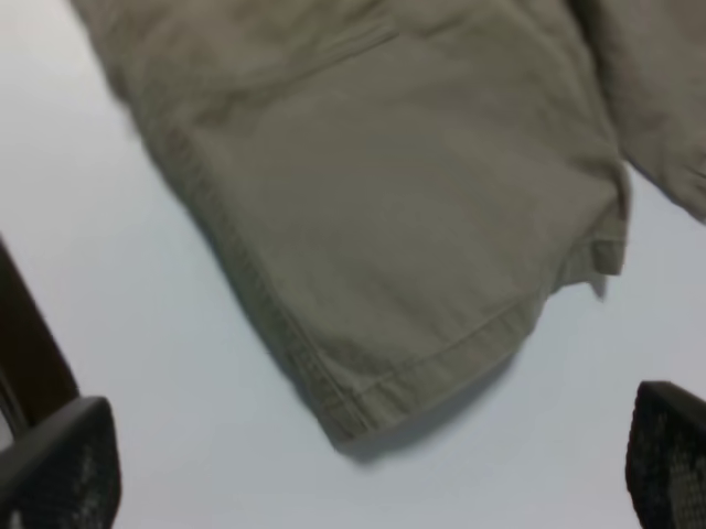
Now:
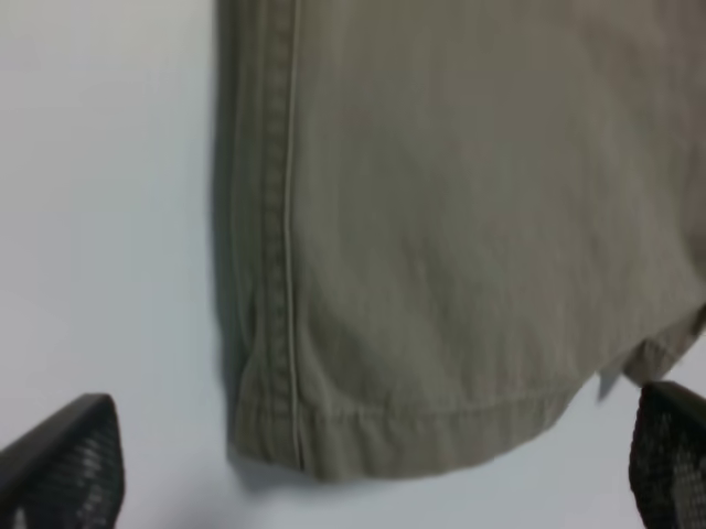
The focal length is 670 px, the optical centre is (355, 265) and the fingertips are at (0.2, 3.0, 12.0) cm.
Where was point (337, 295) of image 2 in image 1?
[328, 324]
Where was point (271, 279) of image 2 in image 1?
[287, 335]
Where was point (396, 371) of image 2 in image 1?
[387, 346]
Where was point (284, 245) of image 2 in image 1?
[282, 315]
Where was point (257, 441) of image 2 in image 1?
[339, 428]
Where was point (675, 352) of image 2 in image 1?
[619, 237]
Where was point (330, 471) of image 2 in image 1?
[379, 420]
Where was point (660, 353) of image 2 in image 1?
[609, 244]
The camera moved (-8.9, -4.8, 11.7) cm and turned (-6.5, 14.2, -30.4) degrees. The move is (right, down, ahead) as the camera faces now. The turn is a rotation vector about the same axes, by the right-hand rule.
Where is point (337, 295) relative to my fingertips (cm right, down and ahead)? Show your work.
In image 1: (328, 324)
Lens distortion: small
Corrected for the turn = (328, 324) rotated by (6.5, -14.2, 30.4) degrees = (157, 185)
Disparity in x = 157 - 337 = -180 px
Pixels from centre = 157 - 355 = -198 px
Depth = (focal length · move right - pixels from centre · move ahead) / disparity = (670 · (-8.9) - (-198) · 11.7) / (-180) = (-5963 - (-2316.6)) / (-180) = -3646.4 / (-180) = 20.3 cm
Right of the camera = (x - centre x) · depth / focal length = (337 - 355) · 20.3 / 670 = -0.5 cm
Down from the camera = (y - centre y) · depth / focal length = (295 - 265) · 20.3 / 670 = 0.9 cm
From the fingertips = (right, down, depth) - fingertips = (-0.5, 0.9, 20.3) - (0.2, 3.0, 12.0) = (-0.7, -2.1, 8.3) cm
Between the fingers? no
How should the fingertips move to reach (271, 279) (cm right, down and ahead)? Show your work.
In image 1: (287, 335)
Lens distortion: small
Corrected for the turn = (287, 335) rotated by (6.5, -14.2, 30.4) degrees = (111, 172)
Disparity in x = 111 - 271 = -160 px
Pixels from centre = 111 - 355 = -244 px
Depth = (focal length · move right - pixels from centre · move ahead) / disparity = (670 · (-8.9) - (-244) · 11.7) / (-160) = (-5963 - (-2854.8)) / (-160) = -3108.2 / (-160) = 19.4 cm
Right of the camera = (x - centre x) · depth / focal length = (271 - 355) · 19.4 / 670 = -2.4 cm
Down from the camera = (y - centre y) · depth / focal length = (279 - 265) · 19.4 / 670 = 0.4 cm
From the fingertips = (right, down, depth) - fingertips = (-2.4, 0.4, 19.4) - (0.2, 3.0, 12.0) = (-2.6, -2.6, 7.4) cm
Between the fingers? no
